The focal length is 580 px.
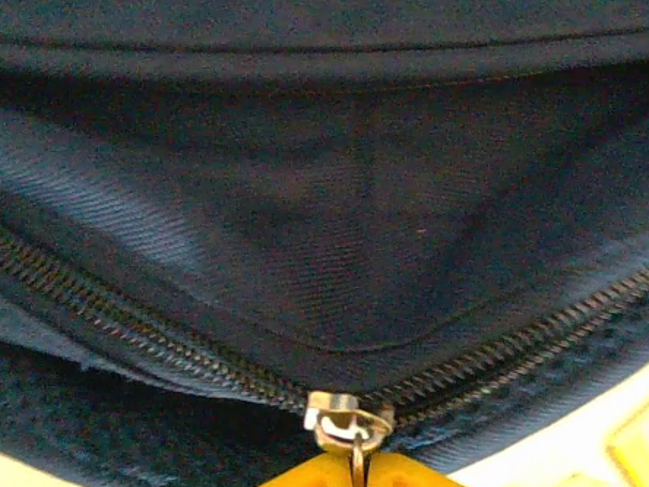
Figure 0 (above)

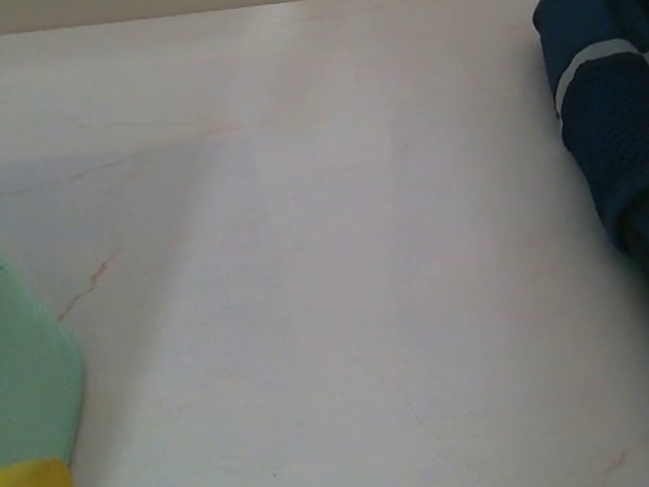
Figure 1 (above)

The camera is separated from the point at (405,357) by 18.6 cm.
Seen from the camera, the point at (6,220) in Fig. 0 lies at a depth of 11.2 cm.
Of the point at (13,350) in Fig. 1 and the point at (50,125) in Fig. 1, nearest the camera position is the point at (13,350) in Fig. 1.
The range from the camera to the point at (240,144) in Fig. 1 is 28.1 cm.
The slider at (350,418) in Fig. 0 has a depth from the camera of 9.6 cm.
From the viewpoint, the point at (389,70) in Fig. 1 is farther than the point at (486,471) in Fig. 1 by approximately 16.3 cm.
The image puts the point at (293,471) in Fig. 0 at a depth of 8.3 cm.
